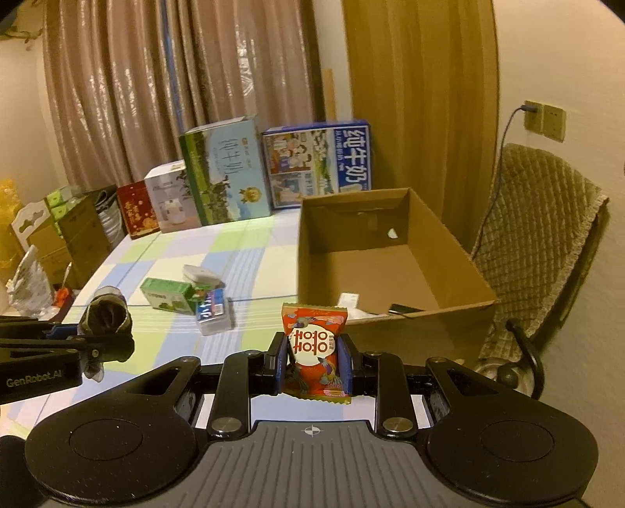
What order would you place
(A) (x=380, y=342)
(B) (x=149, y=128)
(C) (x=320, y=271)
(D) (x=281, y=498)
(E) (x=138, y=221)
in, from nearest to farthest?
(D) (x=281, y=498) < (A) (x=380, y=342) < (C) (x=320, y=271) < (E) (x=138, y=221) < (B) (x=149, y=128)

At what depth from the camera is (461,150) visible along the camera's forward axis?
0.801m

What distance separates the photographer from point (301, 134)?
68.7 cm

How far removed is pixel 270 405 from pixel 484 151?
3.172 feet

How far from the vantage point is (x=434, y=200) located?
0.901 metres

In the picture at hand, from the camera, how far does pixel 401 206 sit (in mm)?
544

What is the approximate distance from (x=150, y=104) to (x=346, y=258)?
1542mm

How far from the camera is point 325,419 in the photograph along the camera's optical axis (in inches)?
12.44

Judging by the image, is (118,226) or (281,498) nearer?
(281,498)

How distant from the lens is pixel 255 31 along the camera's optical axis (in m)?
1.151

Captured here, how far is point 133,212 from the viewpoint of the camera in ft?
2.426

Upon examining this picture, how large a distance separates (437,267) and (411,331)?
205 mm

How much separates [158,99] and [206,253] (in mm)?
1281

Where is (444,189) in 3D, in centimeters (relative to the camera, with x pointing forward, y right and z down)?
(87.9, 44.3, -26.9)

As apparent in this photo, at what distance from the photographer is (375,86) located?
687 mm

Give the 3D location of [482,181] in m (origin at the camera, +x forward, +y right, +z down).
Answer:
(0.863, 0.595, -0.309)

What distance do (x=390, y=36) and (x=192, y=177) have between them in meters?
0.674

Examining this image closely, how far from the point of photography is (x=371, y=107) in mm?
724

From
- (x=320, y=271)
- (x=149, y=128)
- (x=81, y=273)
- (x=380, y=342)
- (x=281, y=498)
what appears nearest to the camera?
(x=281, y=498)

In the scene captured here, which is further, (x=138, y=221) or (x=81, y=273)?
(x=81, y=273)

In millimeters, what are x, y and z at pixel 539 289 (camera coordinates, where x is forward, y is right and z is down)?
(582, 582, 50)

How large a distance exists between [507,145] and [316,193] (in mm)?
606

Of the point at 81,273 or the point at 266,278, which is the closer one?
the point at 266,278
